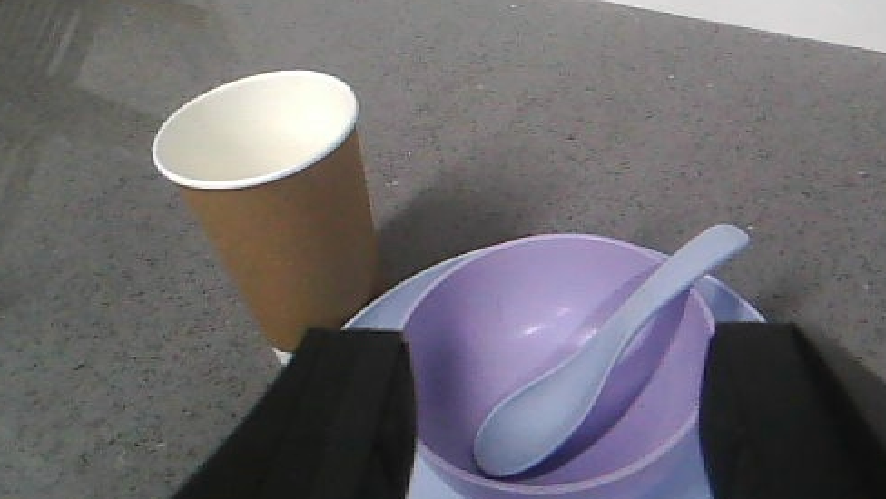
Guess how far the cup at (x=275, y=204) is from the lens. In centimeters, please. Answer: Roughly 37.5 cm
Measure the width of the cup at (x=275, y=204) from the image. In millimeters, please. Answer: Roughly 76 mm
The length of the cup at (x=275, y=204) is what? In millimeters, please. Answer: Roughly 127 mm
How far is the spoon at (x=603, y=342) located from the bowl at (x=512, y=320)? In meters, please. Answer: Roughly 0.056 m
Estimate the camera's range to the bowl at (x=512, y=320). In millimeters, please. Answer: Roughly 424 mm
